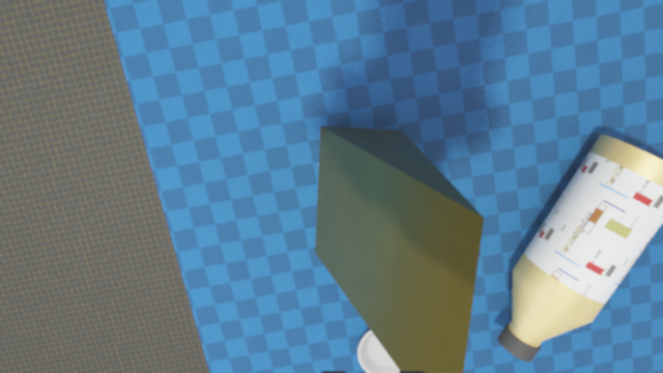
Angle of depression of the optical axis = 75°
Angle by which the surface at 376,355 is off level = 1°
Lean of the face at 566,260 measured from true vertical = 48°
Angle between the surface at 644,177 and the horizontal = 22°
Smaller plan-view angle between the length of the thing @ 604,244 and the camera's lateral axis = 63°
